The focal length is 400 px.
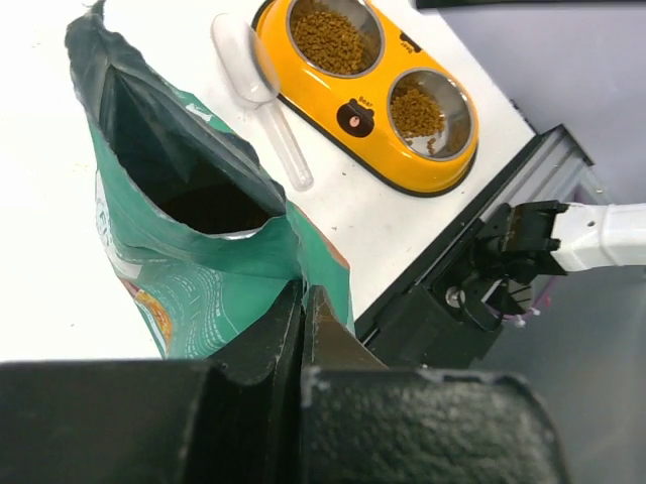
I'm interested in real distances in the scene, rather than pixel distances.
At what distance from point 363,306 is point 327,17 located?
0.41m

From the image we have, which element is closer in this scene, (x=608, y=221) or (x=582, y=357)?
(x=608, y=221)

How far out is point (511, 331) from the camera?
0.58 m

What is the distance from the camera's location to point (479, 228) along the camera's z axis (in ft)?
1.92

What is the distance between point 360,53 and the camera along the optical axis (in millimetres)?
563

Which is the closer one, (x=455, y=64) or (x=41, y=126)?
(x=41, y=126)

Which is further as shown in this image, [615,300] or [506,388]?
[615,300]

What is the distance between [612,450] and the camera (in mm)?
602

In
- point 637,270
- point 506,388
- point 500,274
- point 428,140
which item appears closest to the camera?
point 506,388

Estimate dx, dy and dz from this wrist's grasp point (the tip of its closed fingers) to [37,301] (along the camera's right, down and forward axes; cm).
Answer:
(-28.8, 4.0, 25.7)

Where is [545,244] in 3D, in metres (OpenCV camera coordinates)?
(0.249, -0.002, 0.437)

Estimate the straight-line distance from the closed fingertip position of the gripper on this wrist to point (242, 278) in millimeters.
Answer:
25

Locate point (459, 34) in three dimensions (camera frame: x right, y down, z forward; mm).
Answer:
(243, -371, 688)

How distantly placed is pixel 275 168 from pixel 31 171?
0.886 ft

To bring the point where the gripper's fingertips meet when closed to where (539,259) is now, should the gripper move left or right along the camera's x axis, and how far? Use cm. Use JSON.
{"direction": "right", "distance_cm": 25.8}

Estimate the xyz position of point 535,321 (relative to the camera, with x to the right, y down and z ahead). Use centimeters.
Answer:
(32.7, 11.4, 60.0)

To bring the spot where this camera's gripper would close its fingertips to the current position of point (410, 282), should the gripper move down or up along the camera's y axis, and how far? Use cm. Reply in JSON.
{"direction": "down", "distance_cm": 3.3}

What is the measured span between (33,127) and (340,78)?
1.189 ft

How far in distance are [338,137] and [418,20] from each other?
0.885 feet

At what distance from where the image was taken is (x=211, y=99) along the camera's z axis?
0.50 metres

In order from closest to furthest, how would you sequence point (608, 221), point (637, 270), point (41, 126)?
1. point (608, 221)
2. point (41, 126)
3. point (637, 270)

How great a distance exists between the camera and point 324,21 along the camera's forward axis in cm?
55.5

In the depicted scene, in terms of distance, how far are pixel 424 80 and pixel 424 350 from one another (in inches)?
14.96

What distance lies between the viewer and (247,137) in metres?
0.51

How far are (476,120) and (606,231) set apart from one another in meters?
0.25

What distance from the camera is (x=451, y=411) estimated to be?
31mm

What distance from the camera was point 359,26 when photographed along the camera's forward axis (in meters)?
0.56
